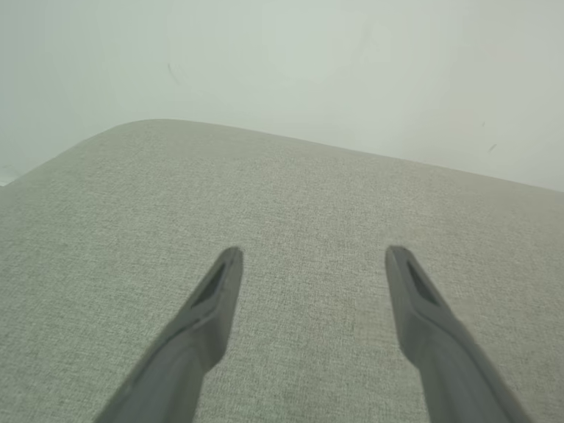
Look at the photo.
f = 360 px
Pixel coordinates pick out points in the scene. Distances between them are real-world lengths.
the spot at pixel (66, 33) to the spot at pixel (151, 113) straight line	18.5 cm
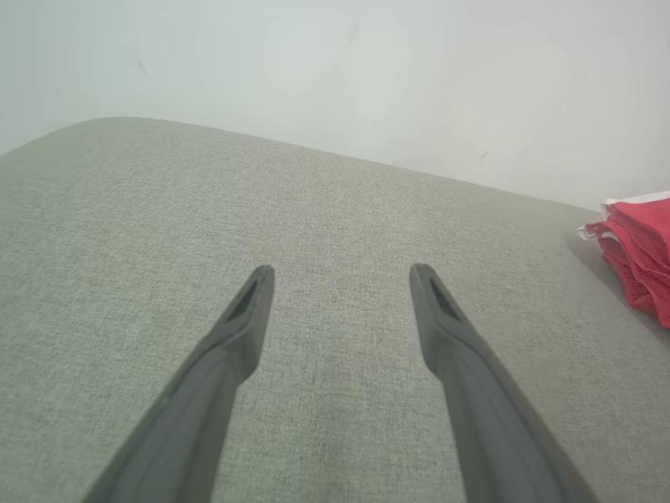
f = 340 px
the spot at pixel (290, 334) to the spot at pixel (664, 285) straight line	28.7 cm
